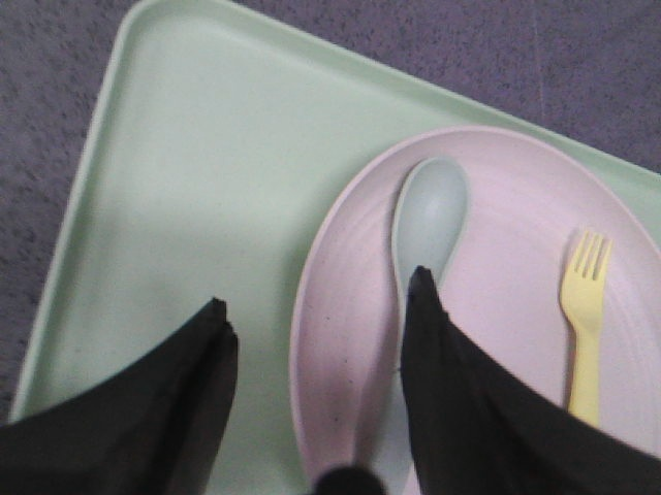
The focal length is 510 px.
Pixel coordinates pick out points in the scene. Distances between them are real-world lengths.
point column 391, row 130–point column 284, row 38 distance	2.7 in.
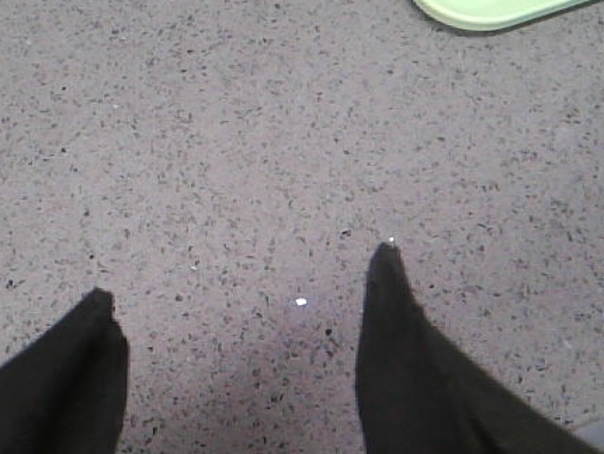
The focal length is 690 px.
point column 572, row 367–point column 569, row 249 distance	1.8 in.
